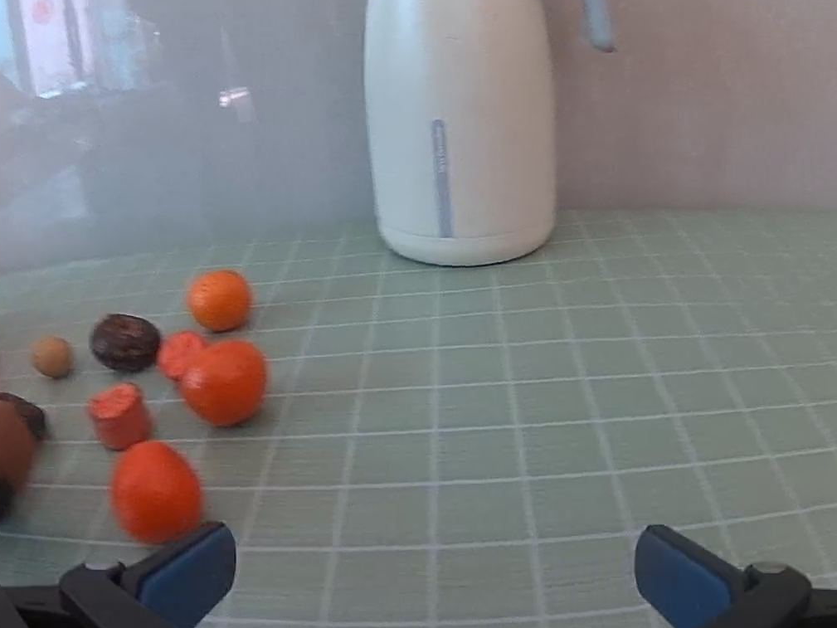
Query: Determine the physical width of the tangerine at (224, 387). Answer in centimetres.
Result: 4.3
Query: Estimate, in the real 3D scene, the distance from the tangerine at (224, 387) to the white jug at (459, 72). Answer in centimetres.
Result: 23.7
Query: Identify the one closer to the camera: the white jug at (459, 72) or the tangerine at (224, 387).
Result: tangerine
